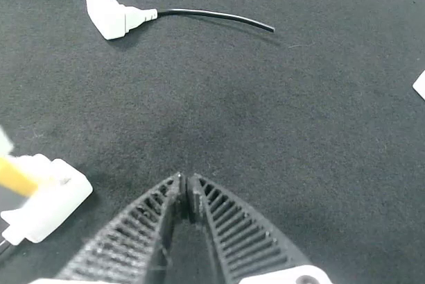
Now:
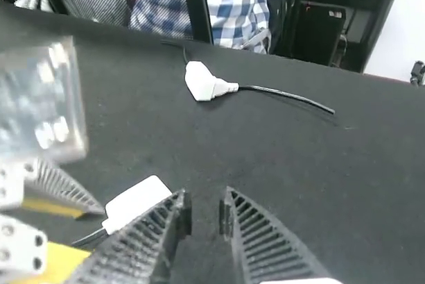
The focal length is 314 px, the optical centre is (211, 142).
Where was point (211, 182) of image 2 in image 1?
[136, 145]
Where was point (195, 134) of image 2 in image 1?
[109, 86]
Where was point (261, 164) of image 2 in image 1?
[194, 111]
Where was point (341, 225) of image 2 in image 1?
[292, 168]
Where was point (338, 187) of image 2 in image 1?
[286, 123]
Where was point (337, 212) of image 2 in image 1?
[287, 154]
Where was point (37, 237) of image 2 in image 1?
out of view
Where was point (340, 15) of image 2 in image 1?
out of view
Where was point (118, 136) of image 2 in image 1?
[10, 106]
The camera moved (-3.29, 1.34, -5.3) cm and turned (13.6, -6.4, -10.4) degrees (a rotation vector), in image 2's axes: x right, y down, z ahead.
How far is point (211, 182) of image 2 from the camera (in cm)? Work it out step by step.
In image 1: (136, 145)
Lens distortion: small
With the camera's turn undone = (136, 145) rotated by (-13.6, 6.4, 10.4) degrees = (165, 209)
Parallax in x = 165 - 211 = -46 px
Pixels from centre = 165 - 211 = -46 px
Depth = (focal length × move right - pixels from centre × move ahead) / parallax = (314 × (-3.29) - (-46) × (-5.3)) / (-46) = (-1033.06 - 243.8) / (-46) = -1276.86 / (-46) = 27.8 cm
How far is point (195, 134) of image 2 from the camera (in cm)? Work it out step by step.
In image 1: (109, 86)
Lens distortion: small
With the camera's turn undone = (109, 86) rotated by (-13.6, 6.4, 10.4) degrees = (153, 148)
Parallax in x = 153 - 195 = -42 px
Pixels from centre = 153 - 211 = -58 px
Depth = (focal length × move right - pixels from centre × move ahead) / parallax = (314 × (-3.29) - (-58) × (-5.3)) / (-42) = (-1033.06 - 307.4) / (-42) = -1340.46 / (-42) = 31.9 cm
